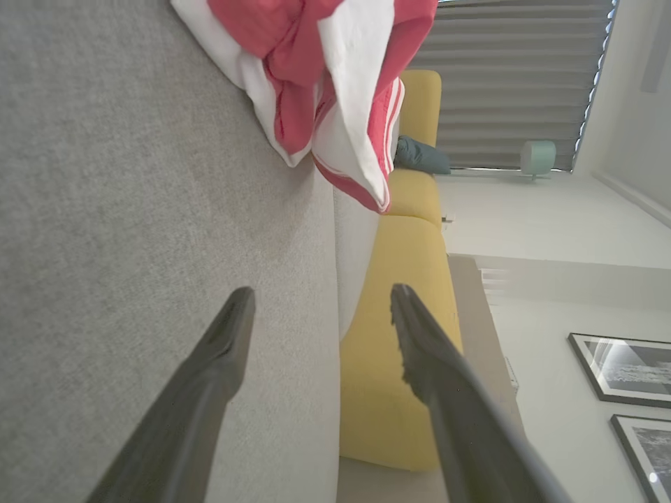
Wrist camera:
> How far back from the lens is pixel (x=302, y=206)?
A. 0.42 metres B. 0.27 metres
B
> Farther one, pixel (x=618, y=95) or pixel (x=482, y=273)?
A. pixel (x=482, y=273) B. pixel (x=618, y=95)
B
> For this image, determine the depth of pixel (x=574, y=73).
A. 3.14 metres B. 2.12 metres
A
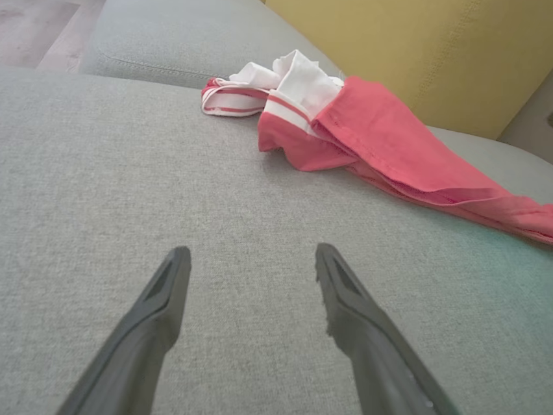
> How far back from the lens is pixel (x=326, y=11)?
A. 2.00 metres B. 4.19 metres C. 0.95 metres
C
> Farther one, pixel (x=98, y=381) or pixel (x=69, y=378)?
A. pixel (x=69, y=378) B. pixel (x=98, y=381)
A
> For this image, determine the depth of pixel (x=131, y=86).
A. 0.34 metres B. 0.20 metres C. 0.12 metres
A
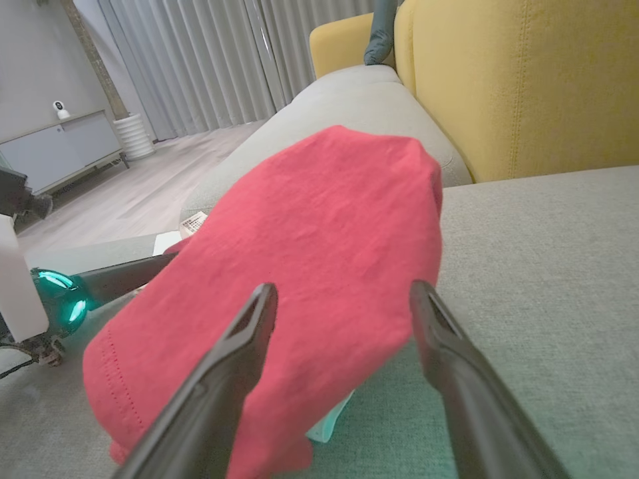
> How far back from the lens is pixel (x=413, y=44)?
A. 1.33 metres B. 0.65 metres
A
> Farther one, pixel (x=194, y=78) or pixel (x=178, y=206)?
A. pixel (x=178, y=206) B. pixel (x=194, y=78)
B
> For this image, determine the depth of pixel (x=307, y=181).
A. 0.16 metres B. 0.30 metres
A
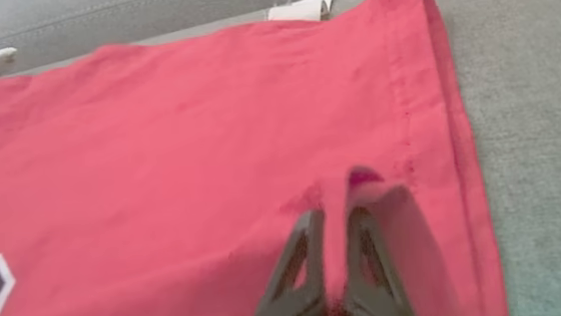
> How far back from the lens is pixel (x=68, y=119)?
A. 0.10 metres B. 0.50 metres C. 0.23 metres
C
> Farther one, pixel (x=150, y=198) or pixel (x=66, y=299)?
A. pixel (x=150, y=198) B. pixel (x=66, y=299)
A
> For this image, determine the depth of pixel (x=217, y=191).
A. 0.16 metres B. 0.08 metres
A
